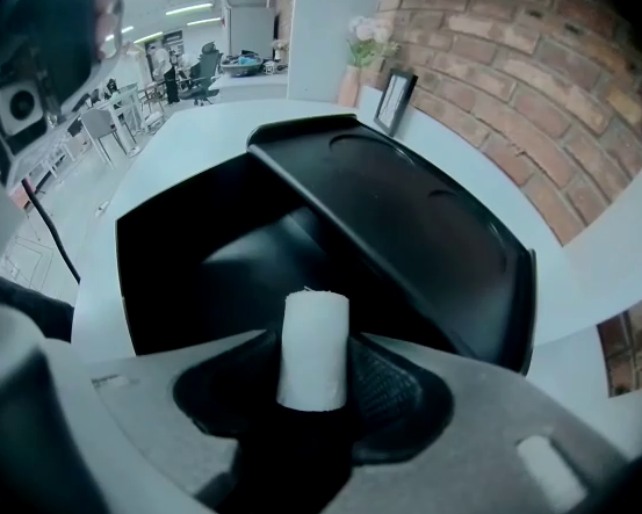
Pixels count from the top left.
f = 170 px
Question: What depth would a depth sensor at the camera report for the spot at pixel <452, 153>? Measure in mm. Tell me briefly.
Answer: Looks like 244 mm.

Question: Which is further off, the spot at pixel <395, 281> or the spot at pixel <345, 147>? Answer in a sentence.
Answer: I'd go with the spot at pixel <345, 147>.

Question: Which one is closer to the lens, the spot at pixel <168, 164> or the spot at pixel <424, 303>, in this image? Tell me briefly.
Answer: The spot at pixel <424, 303>, by the look of it.

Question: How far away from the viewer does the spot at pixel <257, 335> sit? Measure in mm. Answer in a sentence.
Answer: I'd say 80 mm.

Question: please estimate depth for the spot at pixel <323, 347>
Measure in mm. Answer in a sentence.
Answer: That's 87 mm.

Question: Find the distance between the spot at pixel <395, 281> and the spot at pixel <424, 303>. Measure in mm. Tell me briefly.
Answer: ~19 mm

